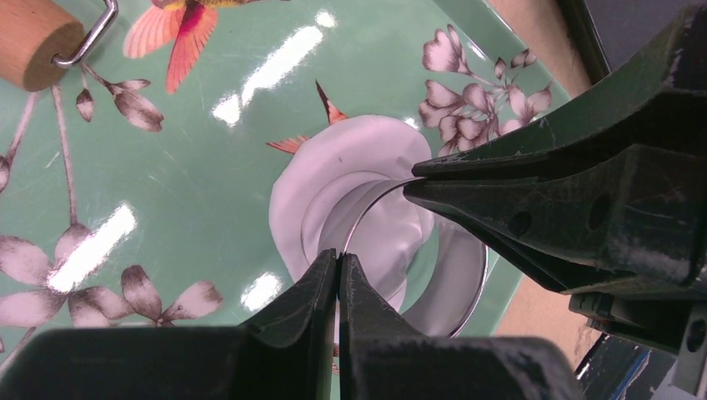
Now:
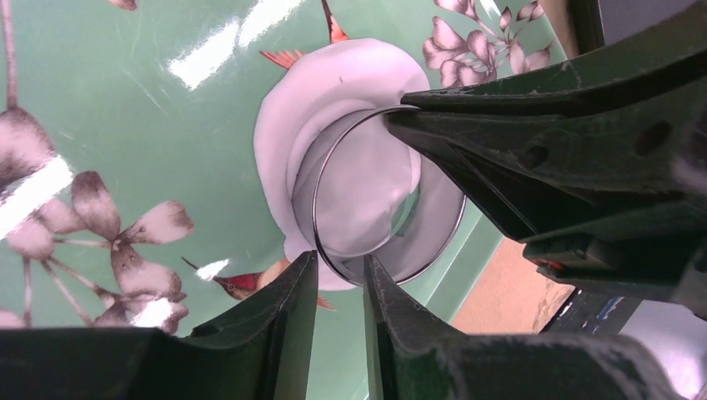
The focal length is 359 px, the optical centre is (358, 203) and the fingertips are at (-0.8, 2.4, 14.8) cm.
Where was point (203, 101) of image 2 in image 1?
[220, 193]
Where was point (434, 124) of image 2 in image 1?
[438, 193]
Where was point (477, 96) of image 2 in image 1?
[471, 161]
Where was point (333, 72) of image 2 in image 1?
[334, 154]
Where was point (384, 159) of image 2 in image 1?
[393, 220]
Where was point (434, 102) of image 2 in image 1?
[437, 170]
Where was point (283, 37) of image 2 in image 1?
[284, 126]
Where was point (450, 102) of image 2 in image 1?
[450, 170]
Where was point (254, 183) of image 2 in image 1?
[274, 257]
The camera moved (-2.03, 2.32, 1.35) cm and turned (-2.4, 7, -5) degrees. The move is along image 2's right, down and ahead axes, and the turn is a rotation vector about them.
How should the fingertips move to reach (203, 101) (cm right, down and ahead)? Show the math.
Same point in image 1: (220, 193)
Lens distortion: small
Corrected for the turn = (220, 193) rotated by (2.4, -7, 5) degrees = (169, 162)
Disparity in y = 162 − 101 = 61 px
Pixels from centre = 162 − 203 = -41 px
Depth = (focal length × move down − pixels from centre × move ahead) / disparity = (359 × 2.32 − (-41) × 1.35) / 61 = (832.88 − (-55.35)) / 61 = 888.23 / 61 = 14.6 cm
Right of the camera = (x − centre x) × depth / focal length = (203 − 358) × 14.6 / 359 = -6.3 cm
Down from the camera = (y − centre y) × depth / focal length = (101 − 203) × 14.6 / 359 = -4.1 cm
From the fingertips = (right, down, depth) − fingertips = (-6.3, -4.1, 14.6) − (-0.8, 2.4, 14.8) = (-5.5, -6.5, -0.2) cm
Between the fingers? no
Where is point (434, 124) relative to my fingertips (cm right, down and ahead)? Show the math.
Same point in image 1: (438, 193)
Lens distortion: small
Corrected for the turn = (438, 193) rotated by (2.4, -7, 5) degrees = (394, 183)
Disparity in y = 183 − 124 = 59 px
Pixels from centre = 183 − 203 = -20 px
Depth = (focal length × move down − pixels from centre × move ahead) / disparity = (359 × 2.32 − (-20) × 1.35) / 59 = (832.88 − (-27)) / 59 = 859.88 / 59 = 14.6 cm
Right of the camera = (x − centre x) × depth / focal length = (434 − 358) × 14.6 / 359 = 3.1 cm
Down from the camera = (y − centre y) × depth / focal length = (124 − 203) × 14.6 / 359 = -3.2 cm
From the fingertips = (right, down, depth) − fingertips = (3.1, -3.2, 14.6) − (-0.8, 2.4, 14.8) = (3.9, -5.6, -0.2) cm
Between the fingers? no
